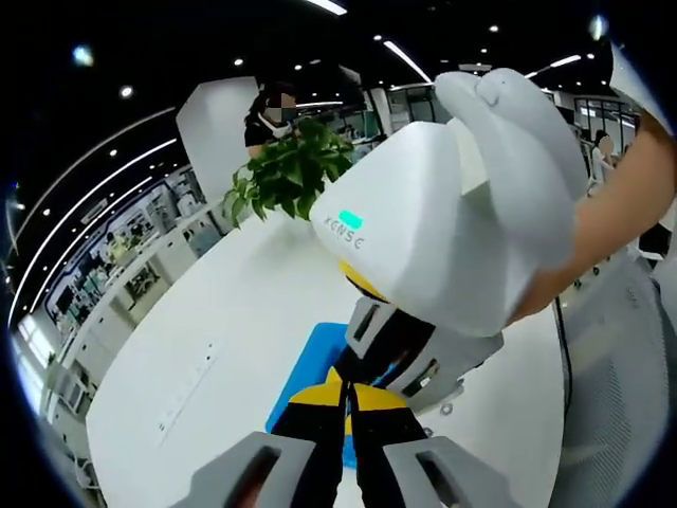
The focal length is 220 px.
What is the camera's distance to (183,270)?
1896mm

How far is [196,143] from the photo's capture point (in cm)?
208.9

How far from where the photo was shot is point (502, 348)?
9.44 inches

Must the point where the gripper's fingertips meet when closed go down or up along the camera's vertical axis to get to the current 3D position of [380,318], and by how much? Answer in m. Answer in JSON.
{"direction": "up", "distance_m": 0.033}

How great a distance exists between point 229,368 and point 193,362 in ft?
0.40

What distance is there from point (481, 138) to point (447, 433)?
269mm

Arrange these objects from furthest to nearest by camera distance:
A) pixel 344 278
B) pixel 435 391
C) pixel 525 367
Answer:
pixel 344 278 > pixel 525 367 > pixel 435 391

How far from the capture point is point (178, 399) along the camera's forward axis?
0.29 meters

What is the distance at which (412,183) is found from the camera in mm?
46

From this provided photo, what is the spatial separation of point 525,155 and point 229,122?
3191 mm

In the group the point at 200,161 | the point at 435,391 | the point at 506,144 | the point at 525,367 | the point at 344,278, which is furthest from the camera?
the point at 200,161

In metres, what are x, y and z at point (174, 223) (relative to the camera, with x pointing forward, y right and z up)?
(2.194, -2.298, 0.638)

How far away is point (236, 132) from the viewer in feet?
7.07

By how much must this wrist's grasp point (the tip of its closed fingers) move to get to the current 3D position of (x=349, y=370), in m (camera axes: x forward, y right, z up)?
(0.020, -0.004, -0.006)

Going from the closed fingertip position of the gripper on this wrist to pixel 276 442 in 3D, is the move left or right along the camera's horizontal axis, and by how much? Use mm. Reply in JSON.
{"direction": "left", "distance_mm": 25}

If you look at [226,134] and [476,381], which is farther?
[226,134]

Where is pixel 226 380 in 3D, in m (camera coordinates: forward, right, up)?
(0.314, -0.215, -0.188)

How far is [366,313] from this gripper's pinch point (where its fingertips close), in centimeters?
3.8

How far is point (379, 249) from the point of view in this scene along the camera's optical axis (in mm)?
46

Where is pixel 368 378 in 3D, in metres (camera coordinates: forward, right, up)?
(0.135, 0.012, -0.069)

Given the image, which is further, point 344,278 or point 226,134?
point 226,134

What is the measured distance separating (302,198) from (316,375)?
0.42 m

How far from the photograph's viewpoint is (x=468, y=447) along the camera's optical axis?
162 mm

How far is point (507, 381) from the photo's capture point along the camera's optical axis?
20.3 cm

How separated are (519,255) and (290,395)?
0.881ft

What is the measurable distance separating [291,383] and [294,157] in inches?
18.36

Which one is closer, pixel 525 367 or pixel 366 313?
pixel 366 313
